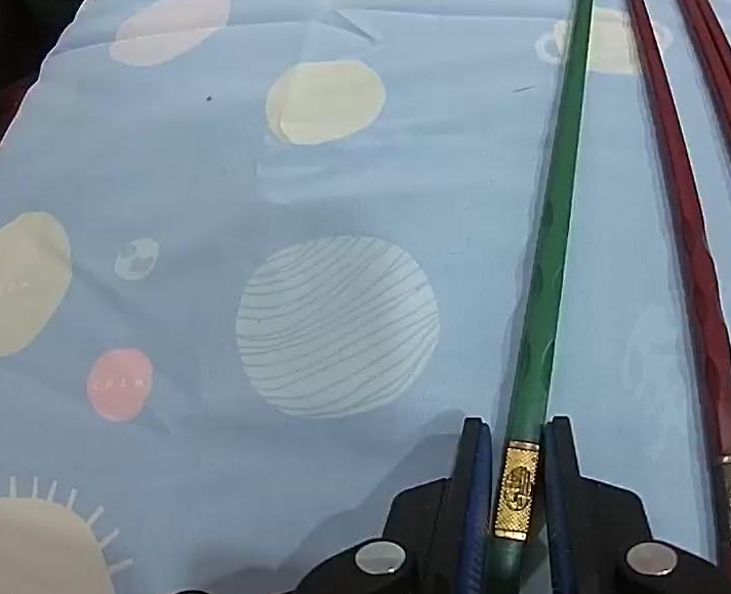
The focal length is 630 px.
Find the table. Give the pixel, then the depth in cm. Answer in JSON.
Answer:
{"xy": [106, 182], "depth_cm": 18.1}

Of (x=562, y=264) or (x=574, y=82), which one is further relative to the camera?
(x=574, y=82)

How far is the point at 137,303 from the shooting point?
0.16 meters

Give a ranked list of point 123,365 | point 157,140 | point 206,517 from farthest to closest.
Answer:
point 157,140 → point 123,365 → point 206,517

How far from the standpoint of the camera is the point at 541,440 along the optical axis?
4.87 inches

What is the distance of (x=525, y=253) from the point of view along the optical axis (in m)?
0.14

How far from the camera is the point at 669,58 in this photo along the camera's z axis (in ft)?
0.55

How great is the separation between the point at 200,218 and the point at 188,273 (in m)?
0.02

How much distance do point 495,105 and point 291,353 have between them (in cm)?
8.8

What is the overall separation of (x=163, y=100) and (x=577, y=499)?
0.564ft

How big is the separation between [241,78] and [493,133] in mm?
84

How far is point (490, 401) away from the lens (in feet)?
0.43

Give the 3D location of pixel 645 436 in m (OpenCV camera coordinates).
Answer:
(0.058, 0.030, 0.121)

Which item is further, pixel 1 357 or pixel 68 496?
pixel 1 357

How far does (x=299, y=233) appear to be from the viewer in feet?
0.52

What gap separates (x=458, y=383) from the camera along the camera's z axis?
5.30 inches

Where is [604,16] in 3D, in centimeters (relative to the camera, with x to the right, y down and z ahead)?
(7.4, -9.1, 17.9)

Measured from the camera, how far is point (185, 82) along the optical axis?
0.20 metres

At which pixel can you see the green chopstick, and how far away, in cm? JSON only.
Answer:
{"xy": [562, 224], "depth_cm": 14.6}
